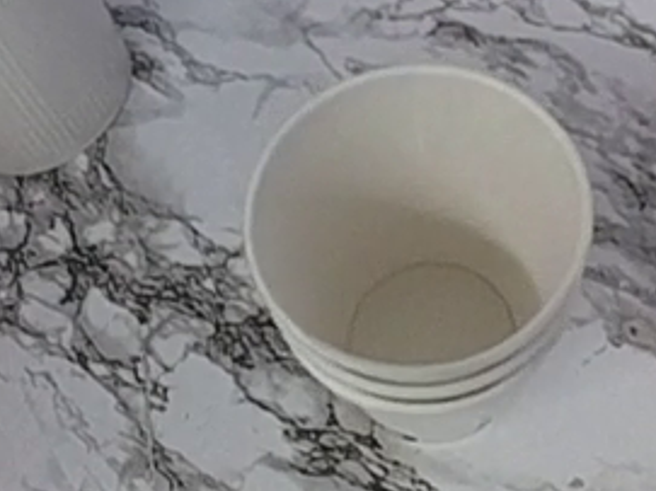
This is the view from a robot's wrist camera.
Depth reading at the point at <6, 247>, in inches? Format: JSON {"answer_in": 15.6}
Let me know the depth of the point at <274, 206>. In inches, please. Format: JSON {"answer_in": 8.8}
Taking the point at <22, 13> as the reference, how far behind it is the point at <545, 100> in depth, in inches? Format: JSON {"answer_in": 2.1}
